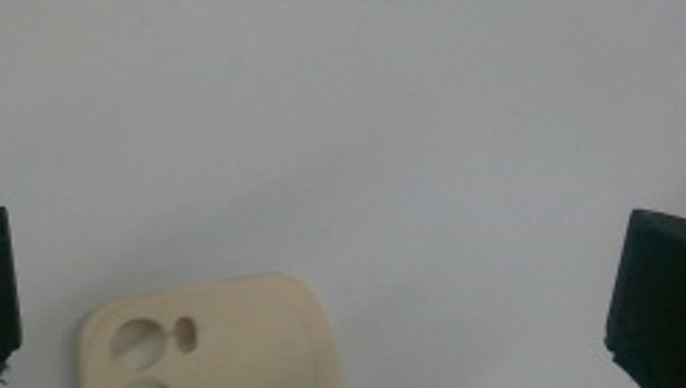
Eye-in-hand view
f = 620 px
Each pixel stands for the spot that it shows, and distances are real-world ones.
Between the spot at pixel column 75, row 310 and the spot at pixel column 250, row 12, the distance is 17.7 centimetres.
The camera sees the spot at pixel column 140, row 298 at a depth of 20.3 centimetres.
Looking at the spot at pixel column 605, row 38 and the spot at pixel column 545, row 182, the one further back is the spot at pixel column 605, row 38.
The range from the camera to the spot at pixel column 250, row 12 is 31.3 centimetres.
The distance of the spot at pixel column 605, row 38 from the spot at pixel column 222, row 236 is about 23.7 centimetres.
